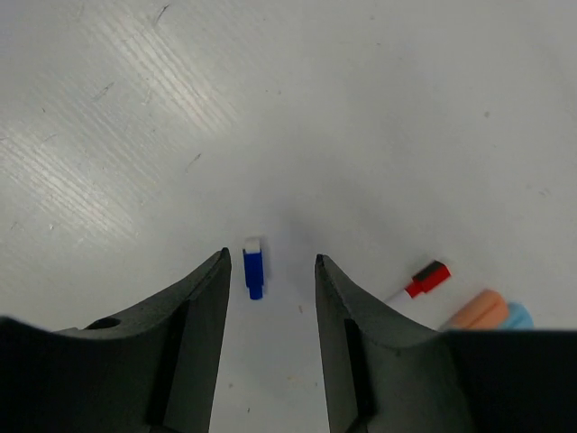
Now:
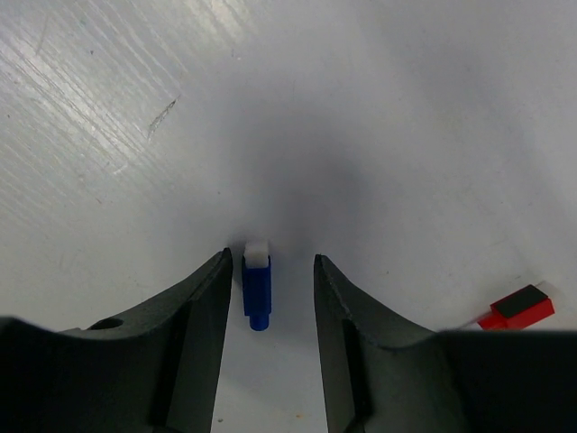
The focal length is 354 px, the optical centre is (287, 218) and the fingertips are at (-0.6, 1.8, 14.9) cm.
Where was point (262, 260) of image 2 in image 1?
[256, 248]
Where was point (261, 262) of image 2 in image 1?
[255, 249]
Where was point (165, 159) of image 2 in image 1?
[191, 188]
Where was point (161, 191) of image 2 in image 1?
[185, 208]
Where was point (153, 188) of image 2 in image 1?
[179, 207]
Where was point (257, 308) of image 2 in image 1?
[254, 282]
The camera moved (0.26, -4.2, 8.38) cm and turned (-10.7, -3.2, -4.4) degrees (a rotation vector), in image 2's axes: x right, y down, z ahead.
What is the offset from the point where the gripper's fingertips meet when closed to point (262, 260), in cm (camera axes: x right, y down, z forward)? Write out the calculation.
In image 1: (256, 248)
Lens distortion: small
Without the rotation = (256, 248) rotated by (10.7, 3.2, 4.4) degrees = (276, 180)
Shift in y = 180 - 260 = -80 px
Pixels from centre = 180 - 218 = -38 px
Depth = (focal length * move down - pixels from centre * move ahead) / shift = (354 * (-4.2) - (-38) * 8.38) / (-80) = (-1486.8 - (-318.44)) / (-80) = -1168.36 / (-80) = 14.6 cm
Right of the camera = (x - centre x) * depth / focal length = (262 - 287) * 14.6 / 354 = -1.0 cm
Down from the camera = (y - centre y) * depth / focal length = (260 - 218) * 14.6 / 354 = 1.7 cm
From the fingertips = (right, down, depth) - fingertips = (-1.0, 1.7, 14.6) - (-0.6, 1.8, 14.9) = (-0.4, -0.1, -0.3) cm
Would closing now pinch that exact spot? yes
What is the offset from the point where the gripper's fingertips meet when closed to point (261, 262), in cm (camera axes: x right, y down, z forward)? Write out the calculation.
In image 1: (255, 249)
Lens distortion: small
Without the rotation = (255, 249) rotated by (10.7, 3.2, 4.4) degrees = (275, 181)
Shift in y = 181 - 262 = -81 px
Pixels from centre = 181 - 218 = -37 px
Depth = (focal length * move down - pixels from centre * move ahead) / shift = (354 * (-4.2) - (-37) * 8.38) / (-81) = (-1486.8 - (-310.06)) / (-81) = -1176.74 / (-81) = 14.5 cm
Right of the camera = (x - centre x) * depth / focal length = (261 - 287) * 14.5 / 354 = -1.1 cm
Down from the camera = (y - centre y) * depth / focal length = (262 - 218) * 14.5 / 354 = 1.8 cm
From the fingertips = (right, down, depth) - fingertips = (-1.1, 1.8, 14.5) - (-0.6, 1.8, 14.9) = (-0.5, 0.0, -0.4) cm
Would closing now pinch that exact spot? yes
